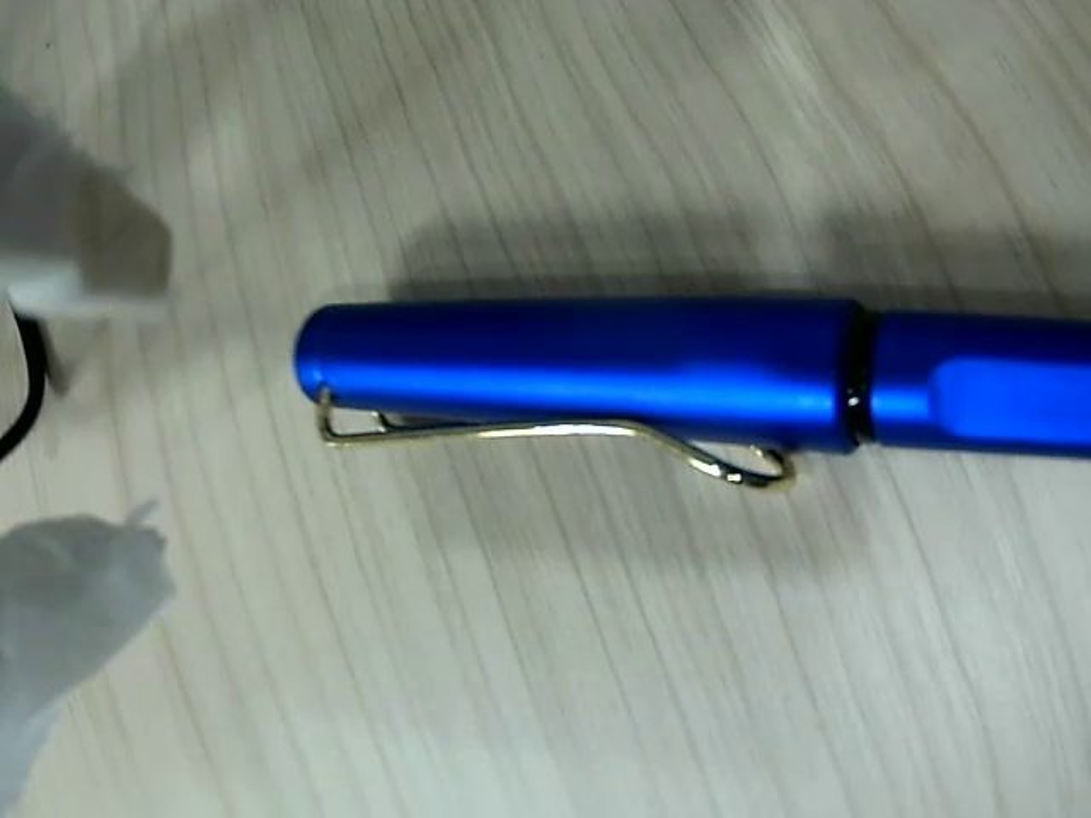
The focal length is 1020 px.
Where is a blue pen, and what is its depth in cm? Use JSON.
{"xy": [778, 375], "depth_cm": 8.4}
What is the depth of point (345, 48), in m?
0.121
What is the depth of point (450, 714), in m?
0.109
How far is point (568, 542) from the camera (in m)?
0.103
